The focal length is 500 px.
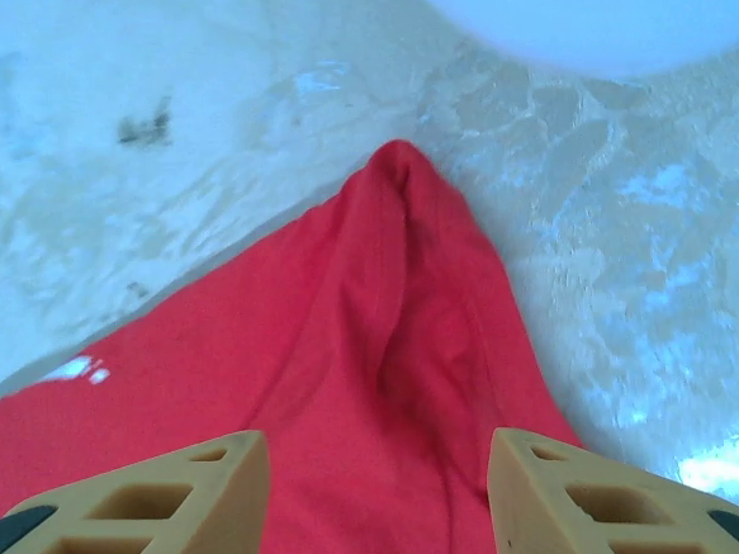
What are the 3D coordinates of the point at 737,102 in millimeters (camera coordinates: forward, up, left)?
(156, 56, -117)

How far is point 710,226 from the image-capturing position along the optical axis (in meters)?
0.162

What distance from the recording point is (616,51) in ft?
0.541

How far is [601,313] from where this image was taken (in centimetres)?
17.5

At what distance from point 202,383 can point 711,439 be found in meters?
0.194

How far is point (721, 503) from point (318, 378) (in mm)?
144

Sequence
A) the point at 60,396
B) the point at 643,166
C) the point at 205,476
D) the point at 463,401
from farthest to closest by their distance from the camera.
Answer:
the point at 60,396, the point at 463,401, the point at 643,166, the point at 205,476

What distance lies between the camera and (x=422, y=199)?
17.4 cm

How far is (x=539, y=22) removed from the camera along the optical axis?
17.1 cm

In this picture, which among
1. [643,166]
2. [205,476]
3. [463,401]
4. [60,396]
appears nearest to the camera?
[205,476]

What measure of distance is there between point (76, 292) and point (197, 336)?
0.080m

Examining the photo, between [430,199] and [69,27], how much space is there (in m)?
0.196

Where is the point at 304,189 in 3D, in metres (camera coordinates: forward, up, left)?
(0.205, 0.036, 0.026)

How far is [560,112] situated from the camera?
172mm

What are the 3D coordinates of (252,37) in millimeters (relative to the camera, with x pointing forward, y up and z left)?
(206, 99, 48)

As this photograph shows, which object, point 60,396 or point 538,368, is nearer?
point 538,368

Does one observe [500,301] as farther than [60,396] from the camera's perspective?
No

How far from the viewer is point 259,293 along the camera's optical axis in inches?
8.06

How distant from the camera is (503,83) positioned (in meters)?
0.177

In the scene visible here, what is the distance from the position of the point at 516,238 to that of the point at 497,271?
1.6 cm

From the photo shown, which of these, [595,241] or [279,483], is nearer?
[595,241]

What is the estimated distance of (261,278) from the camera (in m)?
0.204

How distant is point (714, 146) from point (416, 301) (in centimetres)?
11.2
